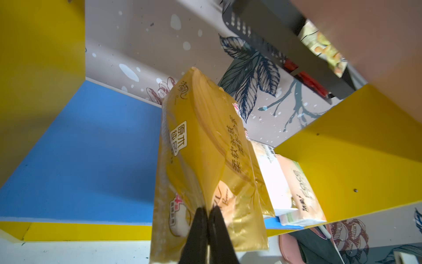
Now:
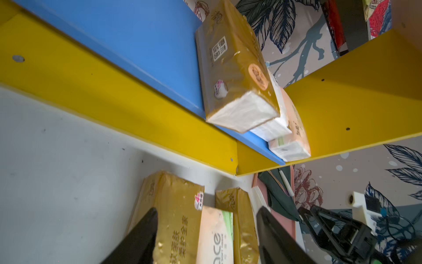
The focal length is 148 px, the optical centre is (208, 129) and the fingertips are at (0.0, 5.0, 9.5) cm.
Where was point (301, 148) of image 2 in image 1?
[312, 220]
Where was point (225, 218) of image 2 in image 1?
out of view
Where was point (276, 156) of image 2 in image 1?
[291, 226]
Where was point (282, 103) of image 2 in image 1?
[281, 178]
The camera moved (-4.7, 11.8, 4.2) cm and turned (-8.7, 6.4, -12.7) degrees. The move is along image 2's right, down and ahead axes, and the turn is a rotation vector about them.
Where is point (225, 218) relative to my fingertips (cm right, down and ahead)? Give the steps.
Match in image 1: out of view, so can't triangulate
Estimated depth ~ 27.1 cm
Right of the camera ~ 3.1 cm
Down from the camera ~ 15.3 cm
From the fingertips = (right, down, depth) - fingertips = (3.1, 15.3, 27.1) - (0.0, 5.0, 9.5) = (3.1, 10.3, 17.6) cm
Between the fingers? no
